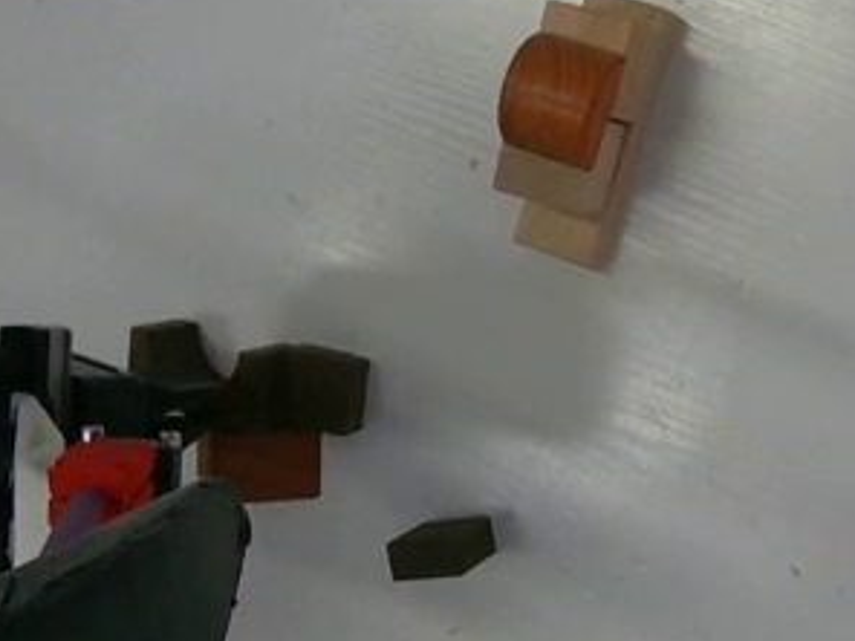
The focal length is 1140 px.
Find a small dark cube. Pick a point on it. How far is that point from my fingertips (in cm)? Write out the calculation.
Where the fingertips would meet: pixel (560, 507), depth ~ 14.9 cm
Small dark cube: pixel (440, 547), depth ~ 40.7 cm
Ahead = object depth - fingertip depth = 40.7 - 14.9 = 25.8 cm
Right of the fingertips ~ -5.2 cm
Down from the fingertips ~ 4.6 cm
Distance = sqrt(ahead**2 + right**2 + down**2) = sqrt(25.8**2 + (-5.2)**2 + 4.6**2) = 26.7 cm
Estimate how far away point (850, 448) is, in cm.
38.3
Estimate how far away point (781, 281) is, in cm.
38.3
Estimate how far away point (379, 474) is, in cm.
44.4
